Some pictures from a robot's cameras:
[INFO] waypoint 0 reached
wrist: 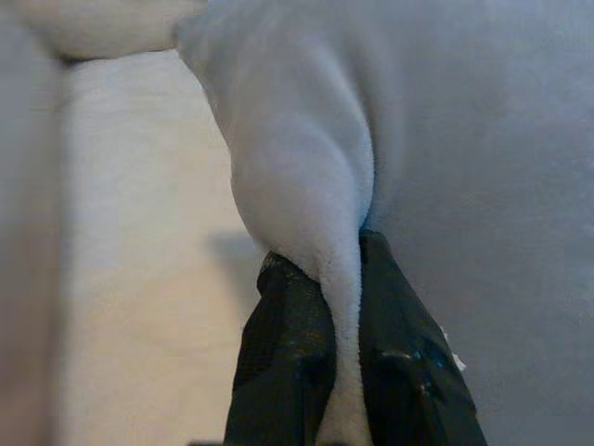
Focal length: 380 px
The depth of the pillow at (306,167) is 0.085m.
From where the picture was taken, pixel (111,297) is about 0.324m away.
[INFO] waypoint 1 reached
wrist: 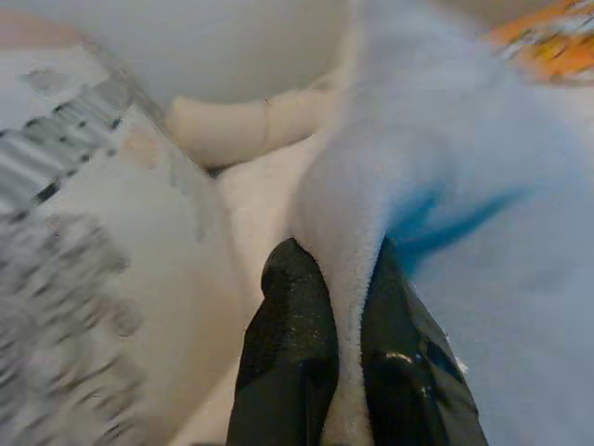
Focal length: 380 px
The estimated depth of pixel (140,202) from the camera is 0.366m.
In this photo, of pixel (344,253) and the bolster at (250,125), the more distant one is the bolster at (250,125).
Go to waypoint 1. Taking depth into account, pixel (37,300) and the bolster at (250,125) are 0.790m apart.
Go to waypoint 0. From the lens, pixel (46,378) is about 0.256m away.
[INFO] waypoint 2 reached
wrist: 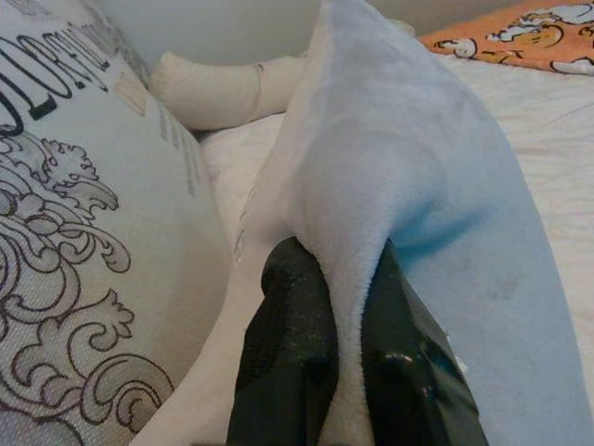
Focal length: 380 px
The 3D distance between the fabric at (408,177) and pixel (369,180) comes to 0.011m.
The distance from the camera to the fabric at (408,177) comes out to 0.083m.
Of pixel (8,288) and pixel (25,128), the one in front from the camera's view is pixel (8,288).
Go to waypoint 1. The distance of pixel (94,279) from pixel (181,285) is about 0.091m.
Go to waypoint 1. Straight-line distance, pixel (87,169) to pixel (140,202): 0.054m.
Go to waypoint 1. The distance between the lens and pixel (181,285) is 0.326m.
